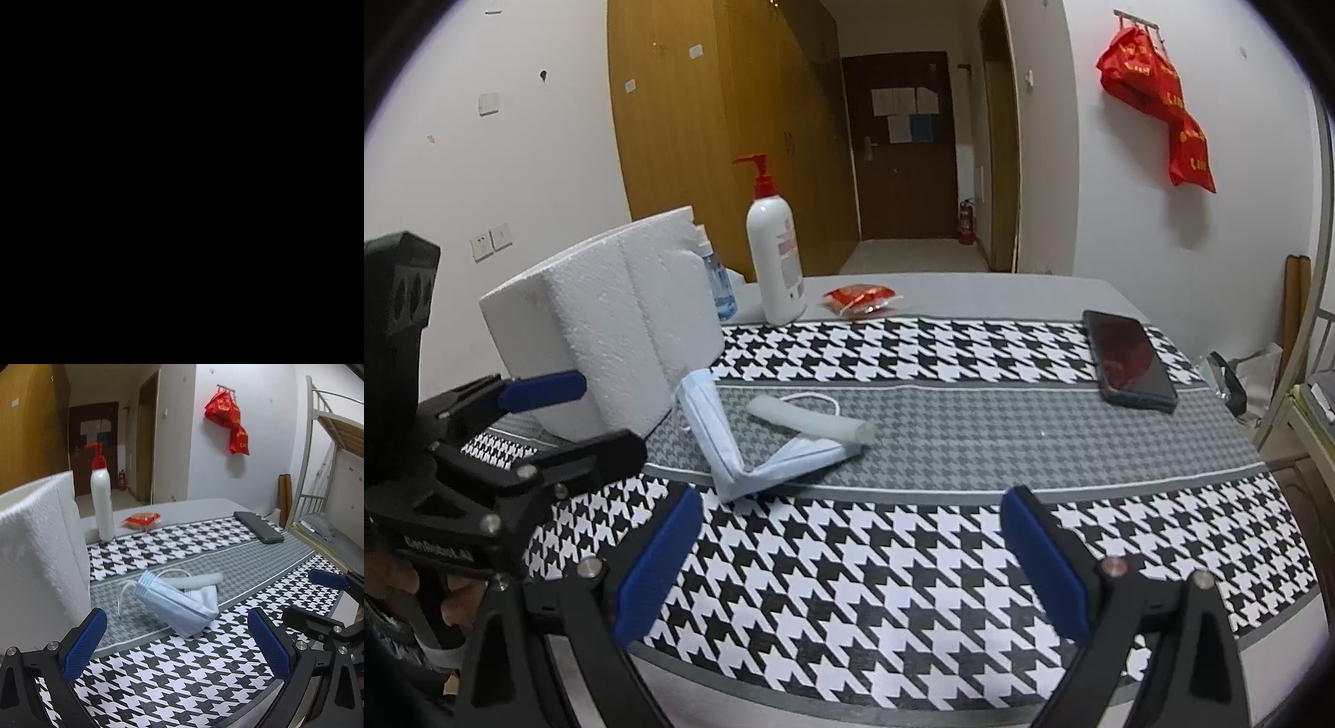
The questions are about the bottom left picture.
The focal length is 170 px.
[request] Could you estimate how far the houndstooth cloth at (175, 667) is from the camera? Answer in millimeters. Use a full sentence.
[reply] Seen from the camera, the houndstooth cloth at (175, 667) lies at a depth of 146 millimeters.
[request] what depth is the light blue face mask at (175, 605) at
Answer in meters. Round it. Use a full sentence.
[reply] The z-distance from the camera to the light blue face mask at (175, 605) is 0.16 meters.
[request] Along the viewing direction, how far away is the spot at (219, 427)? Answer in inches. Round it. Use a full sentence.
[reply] From the lens, the spot at (219, 427) is about 47 inches away.
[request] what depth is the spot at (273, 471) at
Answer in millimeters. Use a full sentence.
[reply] The distance between the lens and the spot at (273, 471) is 1762 millimeters.
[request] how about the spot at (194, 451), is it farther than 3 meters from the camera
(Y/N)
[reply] N
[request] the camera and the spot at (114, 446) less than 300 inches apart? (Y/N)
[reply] Y
